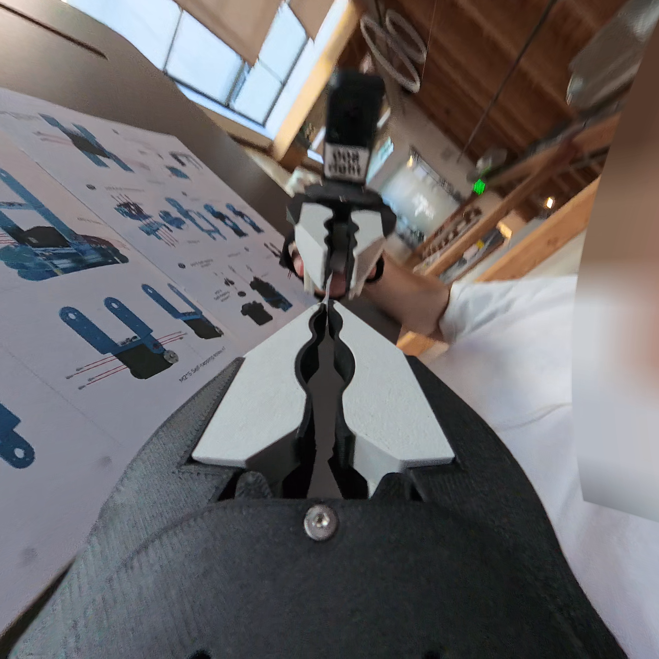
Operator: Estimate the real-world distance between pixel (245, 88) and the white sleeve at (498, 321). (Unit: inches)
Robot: Straight line: 236.5 inches.
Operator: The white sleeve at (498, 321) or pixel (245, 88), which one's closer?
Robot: the white sleeve at (498, 321)
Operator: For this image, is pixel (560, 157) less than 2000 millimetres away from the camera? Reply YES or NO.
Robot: NO.
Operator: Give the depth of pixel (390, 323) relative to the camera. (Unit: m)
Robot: 0.423 metres from the camera.
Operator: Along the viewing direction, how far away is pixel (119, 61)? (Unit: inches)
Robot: The depth is 16.7 inches.
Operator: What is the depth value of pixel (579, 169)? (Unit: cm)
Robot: It's 425.2 centimetres away.
